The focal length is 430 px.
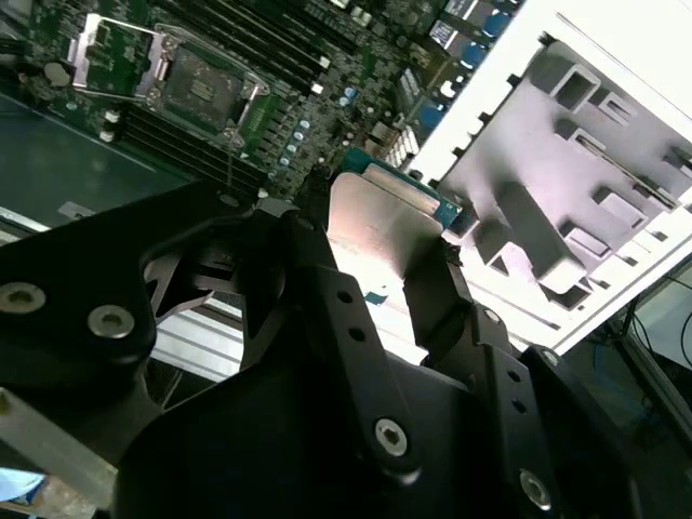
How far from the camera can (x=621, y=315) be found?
56.44 inches

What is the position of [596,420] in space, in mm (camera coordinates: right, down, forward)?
(56, 36, 94)

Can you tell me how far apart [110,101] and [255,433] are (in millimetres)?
412

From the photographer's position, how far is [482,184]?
436mm

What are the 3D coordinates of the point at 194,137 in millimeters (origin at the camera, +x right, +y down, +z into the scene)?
(-140, -112, 399)

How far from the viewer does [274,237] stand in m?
0.109

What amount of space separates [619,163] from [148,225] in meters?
0.462

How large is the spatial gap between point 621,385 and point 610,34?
1879 mm

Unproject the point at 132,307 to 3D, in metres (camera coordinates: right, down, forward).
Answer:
(-0.034, 0.008, 0.068)

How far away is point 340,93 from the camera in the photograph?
1.229 ft

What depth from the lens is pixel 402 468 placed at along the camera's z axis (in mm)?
59

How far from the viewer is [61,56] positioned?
0.364 metres

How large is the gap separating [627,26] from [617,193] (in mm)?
156

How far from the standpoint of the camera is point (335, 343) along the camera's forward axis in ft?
0.243

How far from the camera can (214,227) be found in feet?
0.319

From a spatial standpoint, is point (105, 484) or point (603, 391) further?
point (603, 391)

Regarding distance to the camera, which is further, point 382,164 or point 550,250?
point 550,250

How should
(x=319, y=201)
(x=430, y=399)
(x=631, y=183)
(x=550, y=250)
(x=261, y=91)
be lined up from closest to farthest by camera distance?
(x=430, y=399), (x=319, y=201), (x=550, y=250), (x=261, y=91), (x=631, y=183)

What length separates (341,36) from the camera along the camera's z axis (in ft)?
1.141

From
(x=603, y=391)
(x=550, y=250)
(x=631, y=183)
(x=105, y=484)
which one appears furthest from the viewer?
(x=603, y=391)

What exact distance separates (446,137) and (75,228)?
0.208 metres

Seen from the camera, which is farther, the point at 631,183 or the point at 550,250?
the point at 631,183

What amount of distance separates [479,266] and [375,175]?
0.395 metres
